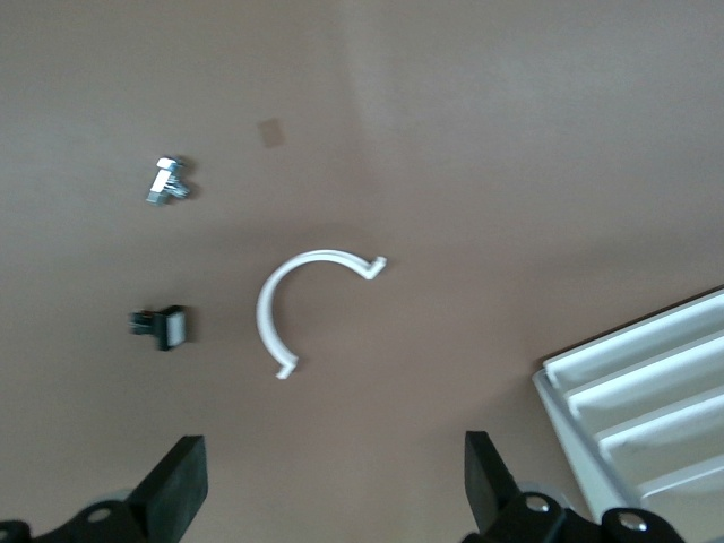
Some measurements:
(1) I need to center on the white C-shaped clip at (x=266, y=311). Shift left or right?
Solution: Left
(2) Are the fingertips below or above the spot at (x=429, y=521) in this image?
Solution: Above
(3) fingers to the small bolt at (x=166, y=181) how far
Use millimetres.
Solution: 430 mm
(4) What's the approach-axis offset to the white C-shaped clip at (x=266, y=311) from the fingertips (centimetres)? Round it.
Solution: 37 cm
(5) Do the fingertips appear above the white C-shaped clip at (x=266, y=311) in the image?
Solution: No
